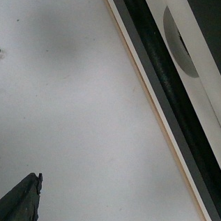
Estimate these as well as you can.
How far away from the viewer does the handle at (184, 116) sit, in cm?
It's about 9cm away.

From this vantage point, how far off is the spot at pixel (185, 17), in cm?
Somewhere near 13cm.

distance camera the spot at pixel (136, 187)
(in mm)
256mm from the camera.

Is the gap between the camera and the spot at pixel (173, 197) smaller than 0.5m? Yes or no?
Yes.

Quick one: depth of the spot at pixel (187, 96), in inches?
Around 4in.

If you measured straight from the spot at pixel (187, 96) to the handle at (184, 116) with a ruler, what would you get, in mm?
Roughly 7mm.

